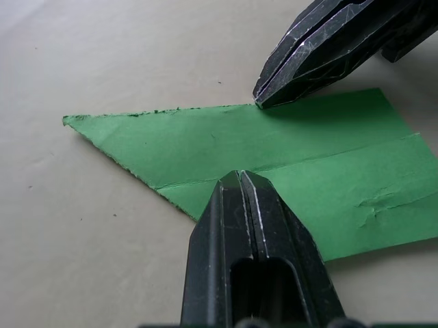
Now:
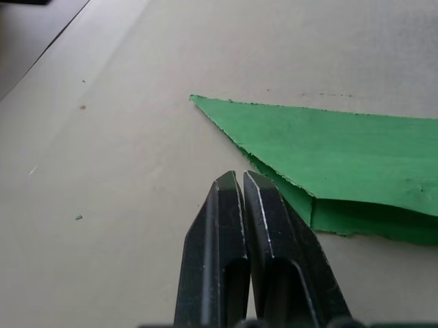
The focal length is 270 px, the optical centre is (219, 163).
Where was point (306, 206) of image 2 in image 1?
hidden
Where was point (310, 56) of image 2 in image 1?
hidden
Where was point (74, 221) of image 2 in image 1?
out of view
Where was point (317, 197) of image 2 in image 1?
hidden
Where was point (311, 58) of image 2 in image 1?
hidden
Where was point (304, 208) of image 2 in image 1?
hidden
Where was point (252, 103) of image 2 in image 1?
moved
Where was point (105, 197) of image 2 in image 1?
out of view
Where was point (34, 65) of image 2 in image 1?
out of view
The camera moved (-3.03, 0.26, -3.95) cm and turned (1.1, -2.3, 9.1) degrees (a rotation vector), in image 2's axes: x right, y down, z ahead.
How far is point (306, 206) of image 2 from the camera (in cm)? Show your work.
Same point in image 1: hidden, so can't triangulate
Depth by eye: about 12.4 cm
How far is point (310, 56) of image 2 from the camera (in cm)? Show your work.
Same point in image 1: hidden, so can't triangulate
Depth by eye: about 19.3 cm
